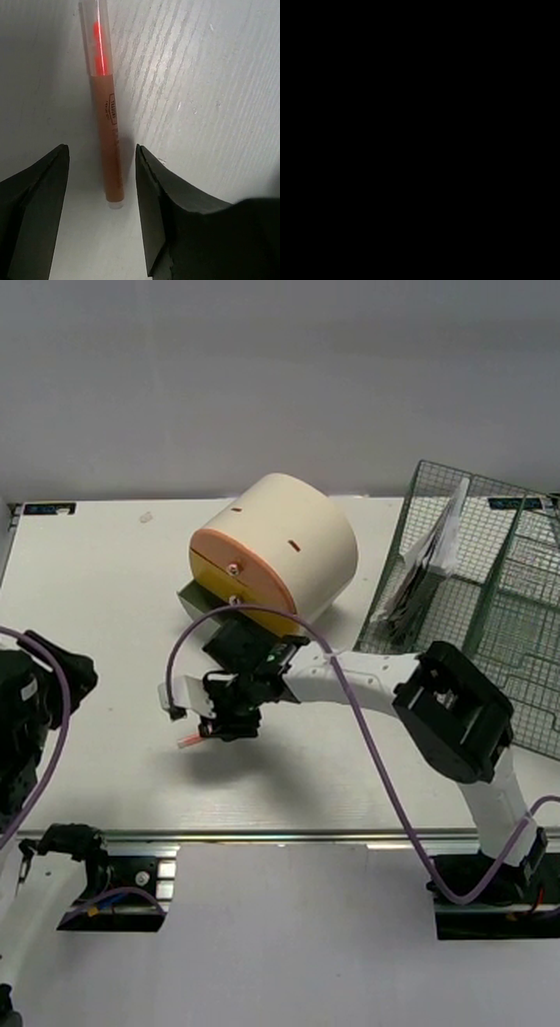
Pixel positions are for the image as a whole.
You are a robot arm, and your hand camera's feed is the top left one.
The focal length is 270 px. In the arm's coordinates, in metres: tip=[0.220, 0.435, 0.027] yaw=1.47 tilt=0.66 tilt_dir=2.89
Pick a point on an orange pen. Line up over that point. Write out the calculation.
Orange pen: pixel (106, 138)
Spot straight below the gripper: (100, 148)
Offset right in the picture ≈ 0.003 m
Offset up in the picture ≈ 0.006 m
Picture right, in the arm's axes = (cos(yaw), sin(yaw)) = (cos(1.47), sin(1.47)) = (0.101, 0.995)
Picture up, in the arm's axes = (-sin(yaw), cos(yaw)) = (-0.995, 0.101)
Move = offset right × picture right + offset up × picture up = 0.003 × (0.101, 0.995) + 0.006 × (-0.995, 0.101) = (-0.006, 0.004) m
New position = tip + move = (0.220, 0.435) + (-0.006, 0.004) = (0.214, 0.439) m
Length of the move = √((-0.006)² + 0.004²) = 0.007 m
Lined up before the move (within 0.02 m)? 0.007 < 0.02, so yes
